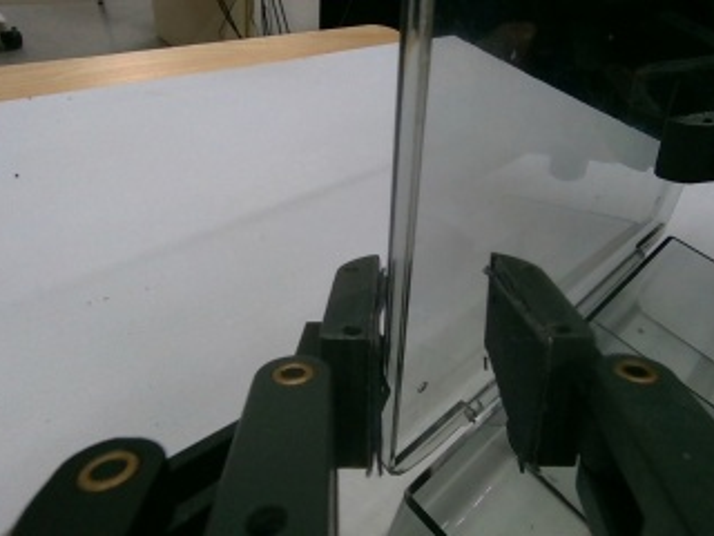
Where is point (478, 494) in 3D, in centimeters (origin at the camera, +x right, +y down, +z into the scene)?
(4.1, 7.6, 16.0)

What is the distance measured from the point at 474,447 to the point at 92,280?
0.165m

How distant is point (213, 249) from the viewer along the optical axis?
22.8 cm

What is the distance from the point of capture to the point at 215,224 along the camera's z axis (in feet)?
0.788

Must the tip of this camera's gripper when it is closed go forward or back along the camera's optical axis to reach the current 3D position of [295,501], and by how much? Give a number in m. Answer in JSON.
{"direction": "back", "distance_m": 0.064}

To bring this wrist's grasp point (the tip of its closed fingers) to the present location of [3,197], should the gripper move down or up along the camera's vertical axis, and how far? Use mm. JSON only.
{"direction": "up", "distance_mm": 40}

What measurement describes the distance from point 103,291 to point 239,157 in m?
0.117

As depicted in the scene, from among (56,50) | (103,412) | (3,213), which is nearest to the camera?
(103,412)

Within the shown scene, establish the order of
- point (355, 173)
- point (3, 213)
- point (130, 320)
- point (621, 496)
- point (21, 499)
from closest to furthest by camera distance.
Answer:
1. point (621, 496)
2. point (21, 499)
3. point (130, 320)
4. point (3, 213)
5. point (355, 173)

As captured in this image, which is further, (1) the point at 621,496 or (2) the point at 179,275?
(2) the point at 179,275

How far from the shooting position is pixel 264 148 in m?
0.296

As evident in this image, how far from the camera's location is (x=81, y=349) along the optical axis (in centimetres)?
18.1

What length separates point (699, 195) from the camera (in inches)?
13.38

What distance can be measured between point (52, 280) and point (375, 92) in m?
0.266

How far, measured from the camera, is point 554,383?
71 mm

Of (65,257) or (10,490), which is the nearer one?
(10,490)

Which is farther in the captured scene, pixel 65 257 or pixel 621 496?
pixel 65 257

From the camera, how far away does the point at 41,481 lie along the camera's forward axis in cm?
14.8

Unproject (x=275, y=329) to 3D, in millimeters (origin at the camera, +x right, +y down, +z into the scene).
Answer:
(-33, 25, 200)

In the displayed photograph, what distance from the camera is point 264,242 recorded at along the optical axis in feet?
0.776

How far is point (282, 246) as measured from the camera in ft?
0.773

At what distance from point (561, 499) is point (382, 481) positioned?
62 millimetres

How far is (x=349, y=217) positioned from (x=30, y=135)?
179 mm

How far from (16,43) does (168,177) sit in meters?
1.724

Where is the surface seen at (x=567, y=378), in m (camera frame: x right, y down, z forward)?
(0.032, 0.017, 0.070)

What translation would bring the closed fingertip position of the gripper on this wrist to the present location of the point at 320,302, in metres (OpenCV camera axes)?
(-0.032, 0.008, 0.100)

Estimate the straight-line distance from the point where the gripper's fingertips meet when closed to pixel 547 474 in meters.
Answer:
0.100
